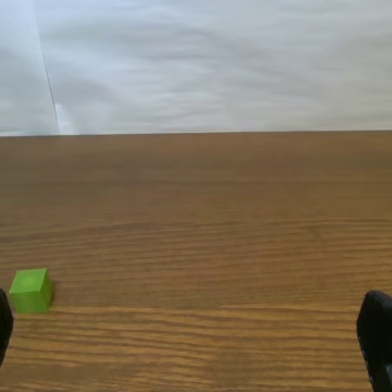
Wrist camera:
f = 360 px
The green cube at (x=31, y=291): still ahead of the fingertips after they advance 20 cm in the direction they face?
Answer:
no
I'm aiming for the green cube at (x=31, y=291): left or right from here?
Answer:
left
